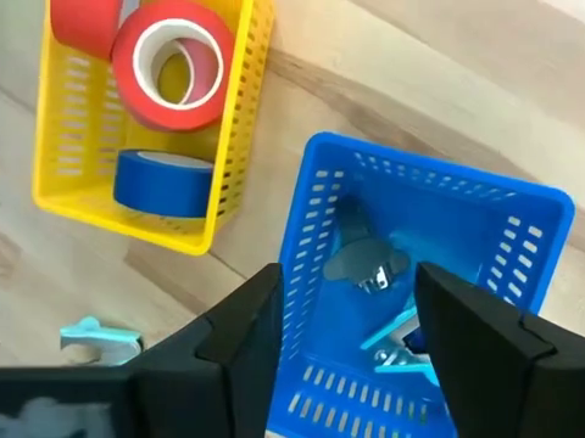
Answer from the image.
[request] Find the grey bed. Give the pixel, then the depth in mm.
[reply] This photo doesn't show any grey bed.
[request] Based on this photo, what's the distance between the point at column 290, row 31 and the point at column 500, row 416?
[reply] The straight-line distance between the point at column 290, row 31 and the point at column 500, row 416 is 223 millimetres.
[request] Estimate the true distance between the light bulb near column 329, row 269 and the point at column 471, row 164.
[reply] I can't answer that: there isn't a light bulb in the photo.
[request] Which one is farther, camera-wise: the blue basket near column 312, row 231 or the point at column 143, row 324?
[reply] From the camera's viewpoint, the farther of the blue basket near column 312, row 231 and the point at column 143, row 324 is the point at column 143, row 324.
